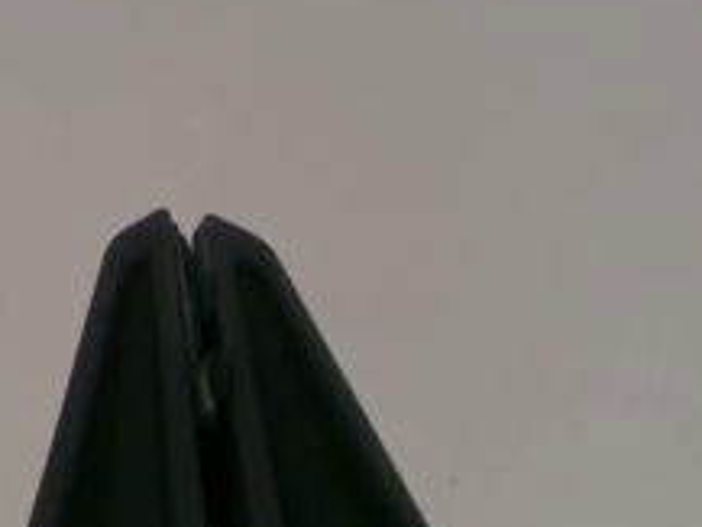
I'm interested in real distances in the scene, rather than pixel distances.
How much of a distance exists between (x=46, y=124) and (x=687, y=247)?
0.888 feet

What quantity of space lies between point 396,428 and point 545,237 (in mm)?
123

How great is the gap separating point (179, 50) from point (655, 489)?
0.946 ft

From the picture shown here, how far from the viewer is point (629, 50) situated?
0.563 m

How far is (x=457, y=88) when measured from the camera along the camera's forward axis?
1.704 feet

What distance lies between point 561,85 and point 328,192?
0.476 ft

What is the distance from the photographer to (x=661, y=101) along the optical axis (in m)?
0.533

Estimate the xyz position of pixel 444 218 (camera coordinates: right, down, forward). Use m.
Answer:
(0.036, -0.018, 0.451)

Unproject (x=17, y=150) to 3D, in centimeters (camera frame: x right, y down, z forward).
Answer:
(-14.3, -4.9, 44.0)

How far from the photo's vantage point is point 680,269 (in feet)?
1.476

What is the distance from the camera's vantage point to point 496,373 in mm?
394

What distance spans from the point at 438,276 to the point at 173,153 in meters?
0.124

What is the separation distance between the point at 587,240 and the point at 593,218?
15mm

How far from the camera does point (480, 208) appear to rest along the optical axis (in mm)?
458

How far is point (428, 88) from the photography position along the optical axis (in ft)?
1.693

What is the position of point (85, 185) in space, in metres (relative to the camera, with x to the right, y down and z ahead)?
(-0.110, -0.033, 0.429)

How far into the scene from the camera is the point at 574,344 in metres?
0.411

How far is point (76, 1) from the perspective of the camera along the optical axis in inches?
20.79
